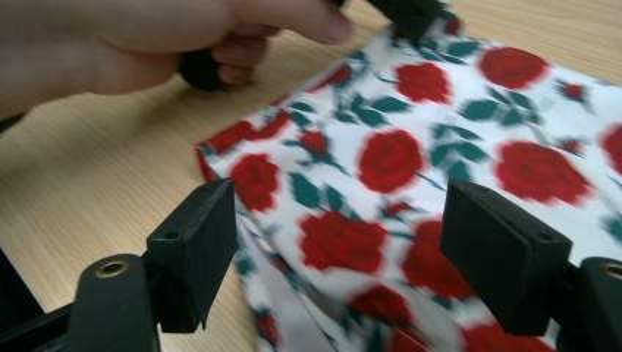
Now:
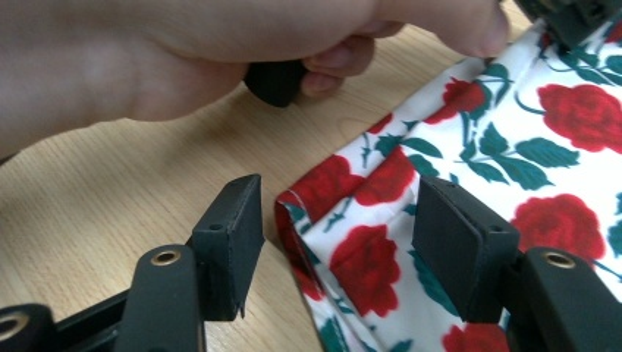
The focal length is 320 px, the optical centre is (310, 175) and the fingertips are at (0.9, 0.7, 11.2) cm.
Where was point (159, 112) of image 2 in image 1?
[108, 87]
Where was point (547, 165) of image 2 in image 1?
[386, 111]
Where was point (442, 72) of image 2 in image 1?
[332, 63]
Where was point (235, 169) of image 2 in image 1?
[177, 140]
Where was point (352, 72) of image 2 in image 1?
[250, 63]
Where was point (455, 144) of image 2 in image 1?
[328, 107]
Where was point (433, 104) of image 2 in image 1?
[316, 82]
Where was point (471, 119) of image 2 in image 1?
[338, 87]
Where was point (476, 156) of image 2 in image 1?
[341, 111]
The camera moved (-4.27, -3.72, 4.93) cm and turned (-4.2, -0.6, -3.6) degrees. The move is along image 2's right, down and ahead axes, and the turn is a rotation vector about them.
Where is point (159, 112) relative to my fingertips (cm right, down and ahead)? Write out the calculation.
Same point in image 1: (108, 87)
Lens distortion: small
With the camera's turn undone = (108, 87) rotated by (4.2, 0.6, 3.6) degrees = (114, 49)
Disparity in y = 49 − 112 = -63 px
Pixels from centre = 49 − 175 = -126 px
Depth = (focal length × move down − pixels from centre × move ahead) / disparity = (320 × (-3.72) − (-126) × 4.93) / (-63) = (-1190.4 − (-621.18)) / (-63) = -569.22 / (-63) = 9.0 cm
Right of the camera = (x − centre x) × depth / focal length = (159 − 310) × 9.0 / 320 = -4.2 cm
Down from the camera = (y − centre y) × depth / focal length = (112 − 175) × 9.0 / 320 = -1.8 cm
Offset = (right, down, depth) − fingertips = (-4.2, -1.8, 9.0) − (0.9, 0.7, 11.2) = (-5.1, -2.5, -2.2) cm
Between the fingers? no
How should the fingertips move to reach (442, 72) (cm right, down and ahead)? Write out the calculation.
Same point in image 1: (332, 63)
Lens distortion: small
With the camera's turn undone = (332, 63) rotated by (4.2, 0.6, 3.6) degrees = (344, 38)
Disparity in x = 344 − 442 = -98 px
Pixels from centre = 344 − 310 = 34 px
Depth = (focal length × move right − pixels from centre × move ahead) / disparity = (320 × (-4.27) − 34 × 4.93) / (-98) = (-1366.4 − 167.62) / (-98) = -1534.02 / (-98) = 15.7 cm
Right of the camera = (x − centre x) × depth / focal length = (442 − 310) × 15.7 / 320 = 6.5 cm
Down from the camera = (y − centre y) × depth / focal length = (72 − 175) × 15.7 / 320 = -5.1 cm
Offset = (right, down, depth) − fingertips = (6.5, -5.1, 15.7) − (0.9, 0.7, 11.2) = (5.6, -5.8, 4.5) cm
Between the fingers? no
